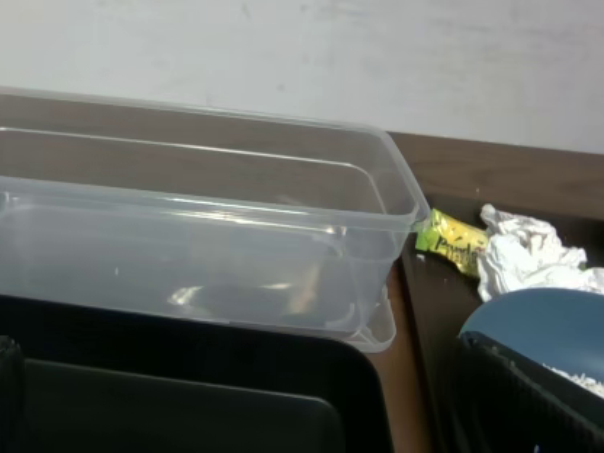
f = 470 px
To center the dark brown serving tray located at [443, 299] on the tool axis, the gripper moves 16 centimeters right and 15 centimeters down.
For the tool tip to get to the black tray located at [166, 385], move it 4 centimeters left, 15 centimeters down and 12 centimeters forward.
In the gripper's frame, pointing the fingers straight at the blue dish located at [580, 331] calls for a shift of 22 centimeters right and 14 centimeters down.
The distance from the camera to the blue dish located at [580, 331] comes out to 29 centimeters.
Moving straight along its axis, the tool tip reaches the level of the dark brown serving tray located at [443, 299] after 21 centimeters.
